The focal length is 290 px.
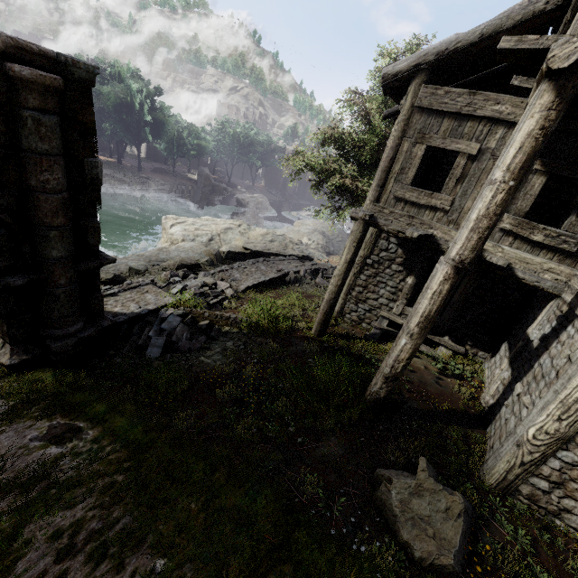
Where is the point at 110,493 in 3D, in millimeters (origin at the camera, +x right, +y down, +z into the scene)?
(-2333, 2675, 3779)

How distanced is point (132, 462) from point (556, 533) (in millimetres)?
6477

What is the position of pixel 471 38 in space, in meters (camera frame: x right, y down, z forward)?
(3.61, -4.95, 5.70)

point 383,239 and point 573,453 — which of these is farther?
point 383,239

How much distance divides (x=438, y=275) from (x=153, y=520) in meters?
5.36

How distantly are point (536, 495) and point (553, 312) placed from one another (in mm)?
3440

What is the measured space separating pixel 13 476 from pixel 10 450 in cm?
50

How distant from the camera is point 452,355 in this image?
29.9 ft

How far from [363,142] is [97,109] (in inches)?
1479

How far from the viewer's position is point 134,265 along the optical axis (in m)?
13.0

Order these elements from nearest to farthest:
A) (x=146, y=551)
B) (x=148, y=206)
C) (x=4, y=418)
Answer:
(x=146, y=551) < (x=4, y=418) < (x=148, y=206)

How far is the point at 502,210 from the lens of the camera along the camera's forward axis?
4211 mm

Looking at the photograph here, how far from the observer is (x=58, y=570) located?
3.03 meters

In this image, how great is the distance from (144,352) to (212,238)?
13.9 metres

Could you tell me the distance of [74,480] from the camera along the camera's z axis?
379 centimetres

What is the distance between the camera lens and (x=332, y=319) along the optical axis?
11102 mm

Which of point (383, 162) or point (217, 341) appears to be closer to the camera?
point (383, 162)

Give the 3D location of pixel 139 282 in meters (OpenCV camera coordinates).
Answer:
(-5.43, -0.25, 10.49)

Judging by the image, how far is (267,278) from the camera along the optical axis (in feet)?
46.3

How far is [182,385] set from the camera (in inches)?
245

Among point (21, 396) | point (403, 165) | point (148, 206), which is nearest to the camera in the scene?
point (21, 396)

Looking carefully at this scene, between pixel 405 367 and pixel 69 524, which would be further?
pixel 405 367

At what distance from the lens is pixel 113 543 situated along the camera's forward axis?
3.25 metres
